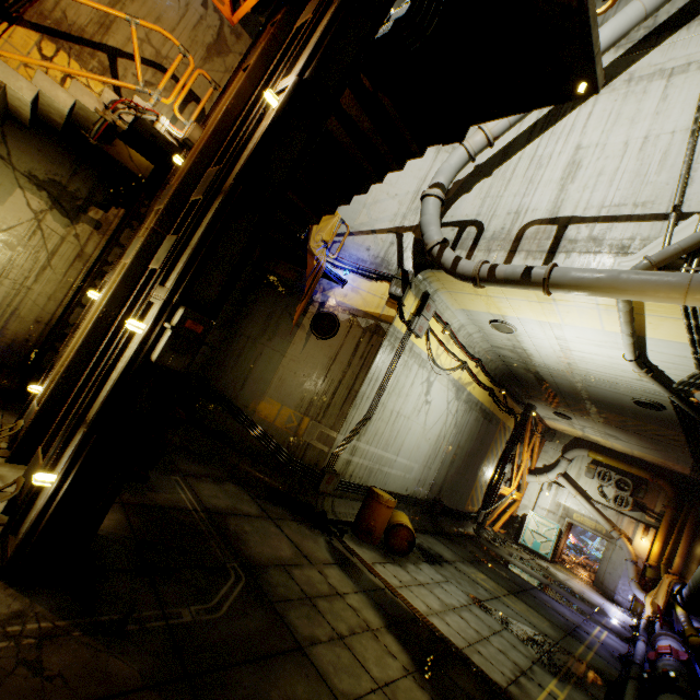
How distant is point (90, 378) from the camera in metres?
4.30

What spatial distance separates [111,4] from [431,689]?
13.1 meters

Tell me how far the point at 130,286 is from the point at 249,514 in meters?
4.85

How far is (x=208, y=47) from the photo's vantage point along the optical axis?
830 centimetres

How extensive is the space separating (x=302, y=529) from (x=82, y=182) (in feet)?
28.7

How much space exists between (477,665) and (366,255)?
9210mm

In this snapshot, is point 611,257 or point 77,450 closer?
point 77,450

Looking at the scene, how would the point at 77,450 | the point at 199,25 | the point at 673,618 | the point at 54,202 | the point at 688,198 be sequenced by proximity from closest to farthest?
the point at 77,450 < the point at 688,198 < the point at 54,202 < the point at 199,25 < the point at 673,618

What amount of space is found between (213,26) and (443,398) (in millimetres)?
12167

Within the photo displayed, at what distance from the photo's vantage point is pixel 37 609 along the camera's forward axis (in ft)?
10.4

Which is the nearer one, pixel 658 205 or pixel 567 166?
pixel 658 205

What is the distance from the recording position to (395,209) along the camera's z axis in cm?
1037

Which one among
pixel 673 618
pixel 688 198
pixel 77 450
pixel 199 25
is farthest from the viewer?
pixel 673 618

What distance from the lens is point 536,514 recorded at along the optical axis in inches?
794

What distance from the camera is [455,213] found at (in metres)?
9.76

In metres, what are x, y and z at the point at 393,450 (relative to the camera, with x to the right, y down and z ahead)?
(1.36, 3.16, 11.05)

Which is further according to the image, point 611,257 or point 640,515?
point 640,515

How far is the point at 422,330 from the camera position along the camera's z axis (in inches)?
408

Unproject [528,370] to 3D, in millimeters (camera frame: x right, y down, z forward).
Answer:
(7021, 794, 13742)

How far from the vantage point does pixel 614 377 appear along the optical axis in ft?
35.1

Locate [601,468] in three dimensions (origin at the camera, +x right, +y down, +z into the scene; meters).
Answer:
(13.93, 6.59, 19.42)

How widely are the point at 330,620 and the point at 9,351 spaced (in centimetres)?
802

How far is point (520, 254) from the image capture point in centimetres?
799
